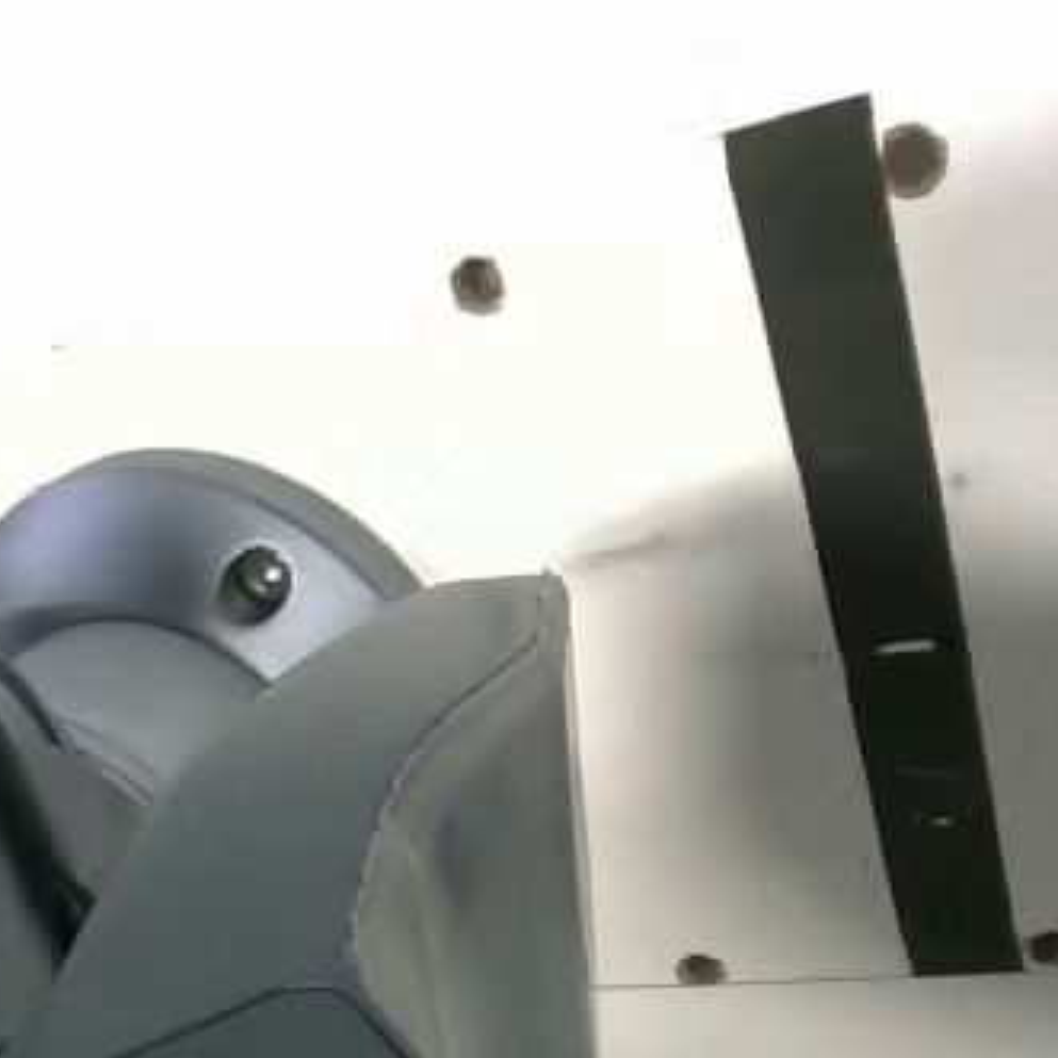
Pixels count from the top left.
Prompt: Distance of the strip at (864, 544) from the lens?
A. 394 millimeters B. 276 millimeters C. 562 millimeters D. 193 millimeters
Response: D. 193 millimeters

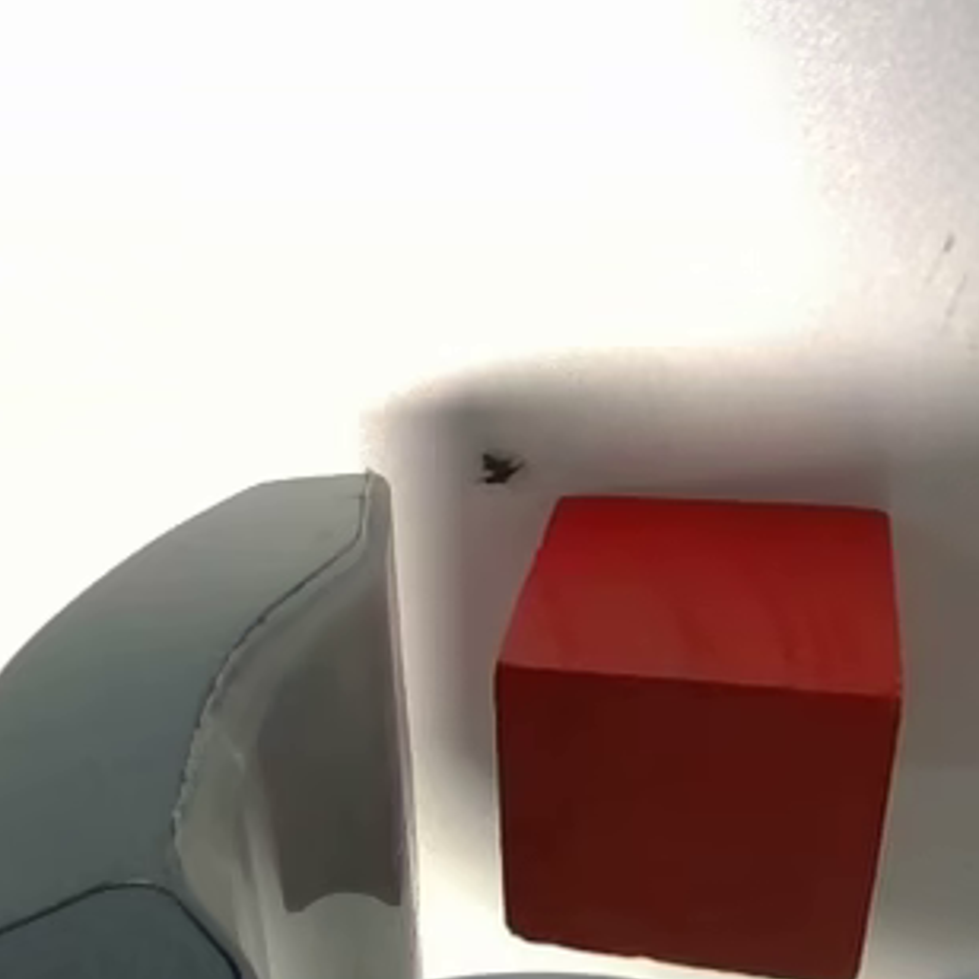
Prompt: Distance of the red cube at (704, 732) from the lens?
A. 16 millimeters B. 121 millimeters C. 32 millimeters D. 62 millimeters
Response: B. 121 millimeters

